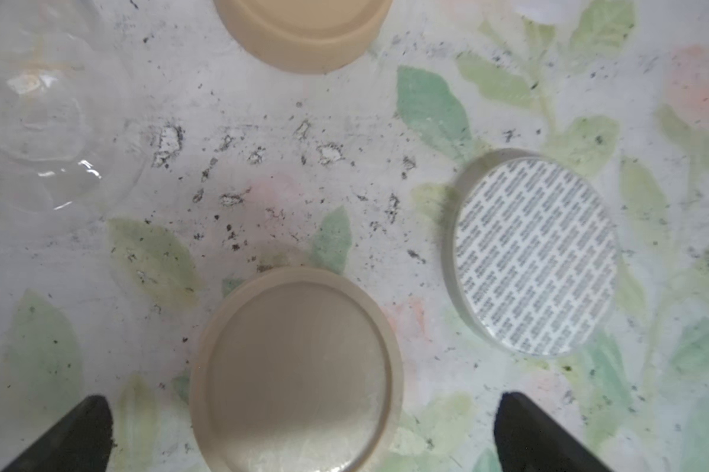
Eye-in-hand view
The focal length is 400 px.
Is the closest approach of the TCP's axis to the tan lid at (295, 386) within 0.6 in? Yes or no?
no
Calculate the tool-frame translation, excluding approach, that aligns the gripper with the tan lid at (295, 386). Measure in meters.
left: 0.005 m, down: 0.032 m
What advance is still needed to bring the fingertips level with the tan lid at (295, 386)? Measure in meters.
0.035 m
